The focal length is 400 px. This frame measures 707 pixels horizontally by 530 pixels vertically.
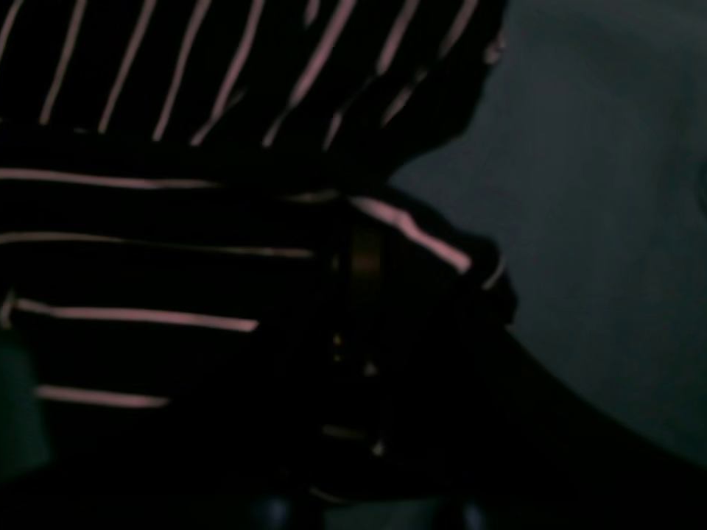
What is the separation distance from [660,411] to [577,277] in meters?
0.08

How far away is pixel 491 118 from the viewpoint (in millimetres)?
201

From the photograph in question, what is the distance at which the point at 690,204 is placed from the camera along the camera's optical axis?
0.649 ft

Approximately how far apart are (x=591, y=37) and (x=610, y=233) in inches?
4.18

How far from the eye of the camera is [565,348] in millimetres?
190

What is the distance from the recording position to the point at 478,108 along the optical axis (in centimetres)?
20.1

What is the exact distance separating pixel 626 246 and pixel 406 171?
118mm

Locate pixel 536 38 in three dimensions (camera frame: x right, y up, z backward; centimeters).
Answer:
(9.7, 11.9, -20.6)

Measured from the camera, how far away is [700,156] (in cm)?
20.0

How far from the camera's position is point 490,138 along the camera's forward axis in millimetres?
200

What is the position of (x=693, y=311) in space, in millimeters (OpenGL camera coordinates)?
(173, -24, -192)

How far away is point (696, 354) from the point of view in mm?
190

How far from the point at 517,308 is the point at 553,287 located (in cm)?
2.2

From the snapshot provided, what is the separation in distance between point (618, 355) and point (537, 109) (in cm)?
13.1

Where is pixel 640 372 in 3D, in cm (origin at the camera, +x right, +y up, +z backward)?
(14.2, -5.3, -18.9)

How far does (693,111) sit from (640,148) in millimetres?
39

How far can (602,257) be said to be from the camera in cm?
19.5

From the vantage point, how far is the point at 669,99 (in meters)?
0.20
